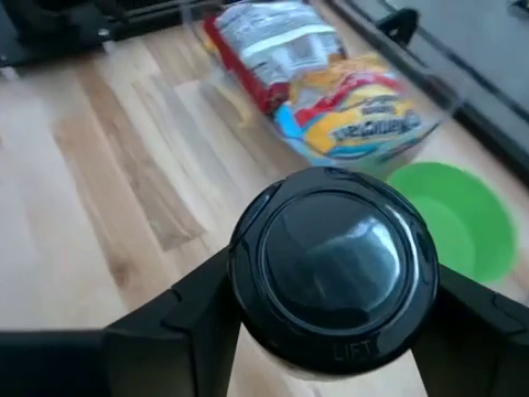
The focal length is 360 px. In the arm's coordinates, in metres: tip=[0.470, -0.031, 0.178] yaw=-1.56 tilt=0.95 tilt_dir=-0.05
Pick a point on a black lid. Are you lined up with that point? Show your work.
Black lid: pixel (334, 265)
Spot straight below the gripper: (322, 260)
Error right in the image ~ -0.003 m
Error up in the image ~ -0.015 m
Image right, in the arm's axes = (cos(yaw), sin(yaw)) = (cos(-1.56), sin(-1.56)) = (0.011, -1.000)
Image up, in the arm's axes = (-sin(yaw), cos(yaw)) = (1.000, 0.011)
Move = error right * image right + error up * image up = -0.003 * (0.011, -1.000) + (-0.015) * (1.000, 0.011) = (-0.015, 0.003) m
New position = tip + move = (0.470, -0.031) + (-0.015, 0.003) = (0.455, -0.028) m
Length of the move = sqrt((-0.015)**2 + 0.003**2) = 0.015 m
Lined up (within 0.02 m)? 0.015 < 0.02, so yes
